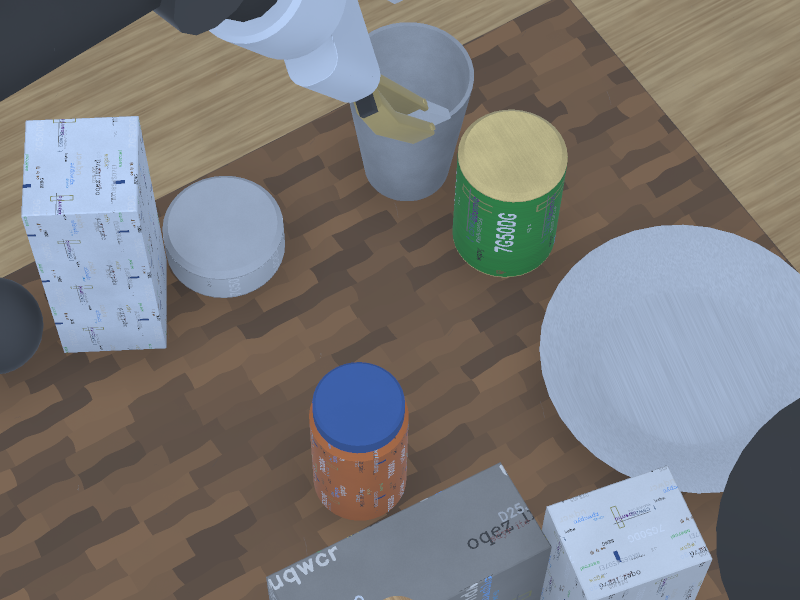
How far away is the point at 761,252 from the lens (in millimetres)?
1323

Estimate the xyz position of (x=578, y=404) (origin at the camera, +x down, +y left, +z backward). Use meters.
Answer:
(0.071, -0.121, -1.271)

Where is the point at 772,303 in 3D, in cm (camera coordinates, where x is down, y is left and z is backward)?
(0.2, -26.2, -131.6)

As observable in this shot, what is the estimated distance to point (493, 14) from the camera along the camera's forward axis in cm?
224.4

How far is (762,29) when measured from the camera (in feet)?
7.34

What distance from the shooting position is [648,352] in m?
1.30

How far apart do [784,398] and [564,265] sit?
0.18 m

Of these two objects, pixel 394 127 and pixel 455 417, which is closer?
pixel 394 127

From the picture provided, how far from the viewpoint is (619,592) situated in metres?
1.09

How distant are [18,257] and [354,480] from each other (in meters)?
0.99

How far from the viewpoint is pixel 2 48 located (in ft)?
2.50

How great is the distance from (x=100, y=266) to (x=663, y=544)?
397mm

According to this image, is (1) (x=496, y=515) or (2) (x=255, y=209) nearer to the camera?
(1) (x=496, y=515)

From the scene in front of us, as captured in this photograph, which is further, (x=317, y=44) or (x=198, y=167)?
(x=198, y=167)

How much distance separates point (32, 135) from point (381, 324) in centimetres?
28.8

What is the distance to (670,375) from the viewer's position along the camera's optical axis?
129.6 cm

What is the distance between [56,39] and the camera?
78.3 centimetres
